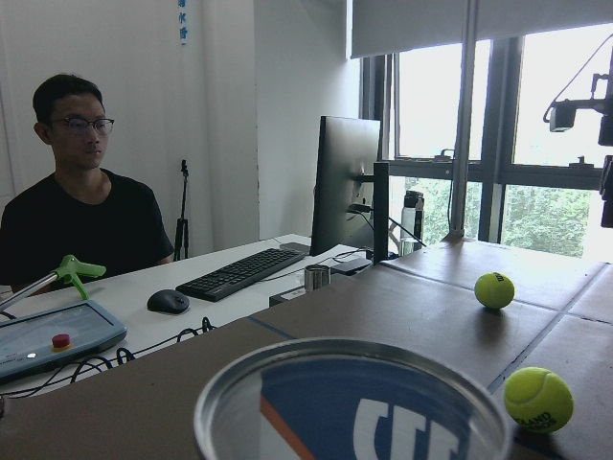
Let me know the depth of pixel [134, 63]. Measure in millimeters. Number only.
2461
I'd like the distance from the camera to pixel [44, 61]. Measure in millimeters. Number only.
2153
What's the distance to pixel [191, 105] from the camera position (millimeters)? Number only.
2453
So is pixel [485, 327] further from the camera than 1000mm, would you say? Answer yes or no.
no
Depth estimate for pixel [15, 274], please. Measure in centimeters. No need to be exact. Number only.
121
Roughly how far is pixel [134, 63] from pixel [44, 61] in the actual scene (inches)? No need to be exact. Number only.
18
